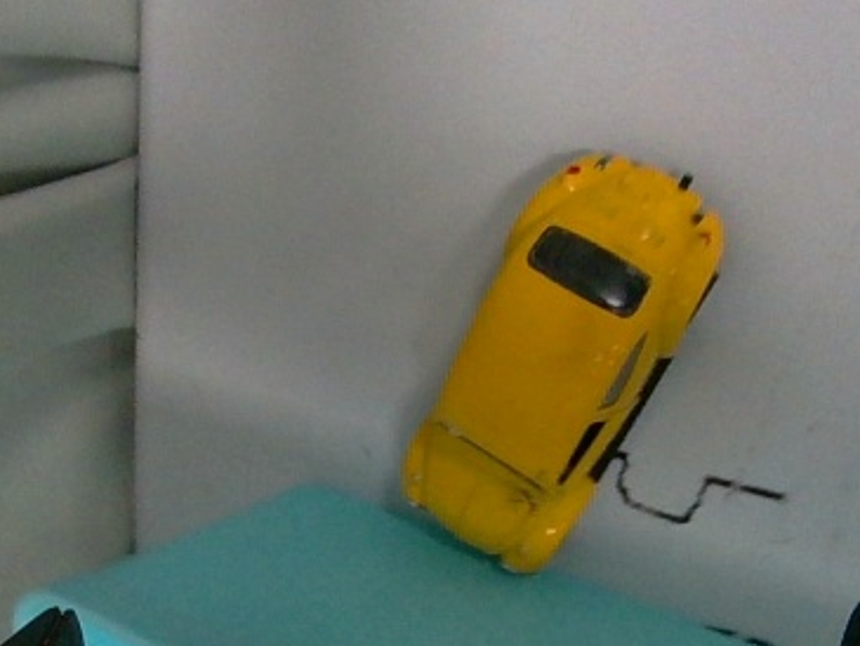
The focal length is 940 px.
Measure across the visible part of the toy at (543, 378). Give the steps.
Physical size ~ 10.4 cm
Endpoints: (457, 536), (659, 171)
Size in pixels = sqrt((659 - 457)**2 + (536 - 171)**2) = 417 px
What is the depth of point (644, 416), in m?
0.243
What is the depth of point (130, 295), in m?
0.313
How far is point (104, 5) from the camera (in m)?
0.267
